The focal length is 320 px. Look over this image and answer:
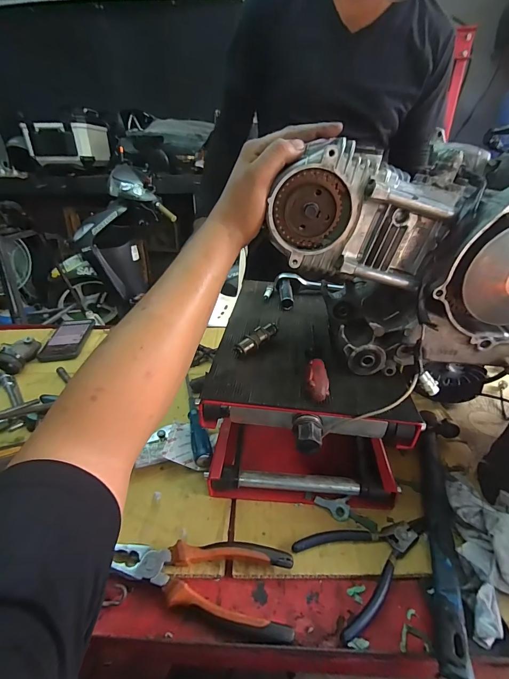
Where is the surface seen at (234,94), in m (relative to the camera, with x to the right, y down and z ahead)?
(-0.044, -0.536, 0.708)

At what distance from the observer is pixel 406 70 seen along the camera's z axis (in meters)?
0.639

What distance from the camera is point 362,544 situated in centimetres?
35.9

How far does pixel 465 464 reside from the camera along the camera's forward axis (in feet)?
1.430

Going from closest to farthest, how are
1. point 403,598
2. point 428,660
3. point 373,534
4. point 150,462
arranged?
point 428,660
point 403,598
point 373,534
point 150,462

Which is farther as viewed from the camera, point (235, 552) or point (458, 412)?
point (458, 412)

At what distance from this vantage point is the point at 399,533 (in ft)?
1.193

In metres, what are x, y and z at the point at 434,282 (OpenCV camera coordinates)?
(0.179, -0.057, 0.322)

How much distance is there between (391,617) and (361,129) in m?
0.791

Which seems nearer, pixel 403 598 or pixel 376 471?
pixel 403 598

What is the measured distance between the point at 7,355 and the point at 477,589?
0.802 meters

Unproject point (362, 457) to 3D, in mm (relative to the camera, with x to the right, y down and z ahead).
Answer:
(138, 151, 416)

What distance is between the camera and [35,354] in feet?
2.290

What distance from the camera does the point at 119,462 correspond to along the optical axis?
25.2cm

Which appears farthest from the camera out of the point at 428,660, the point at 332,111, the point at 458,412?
the point at 332,111

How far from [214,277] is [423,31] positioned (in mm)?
707

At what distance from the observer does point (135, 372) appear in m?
0.264

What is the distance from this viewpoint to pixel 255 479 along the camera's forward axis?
0.413 meters

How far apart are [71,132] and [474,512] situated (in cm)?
262.9

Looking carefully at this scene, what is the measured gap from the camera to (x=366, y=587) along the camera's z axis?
33.2 centimetres

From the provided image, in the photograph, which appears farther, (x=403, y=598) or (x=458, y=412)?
(x=458, y=412)

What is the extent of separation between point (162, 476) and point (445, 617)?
1.118 ft

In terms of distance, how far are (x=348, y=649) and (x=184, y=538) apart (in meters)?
0.189
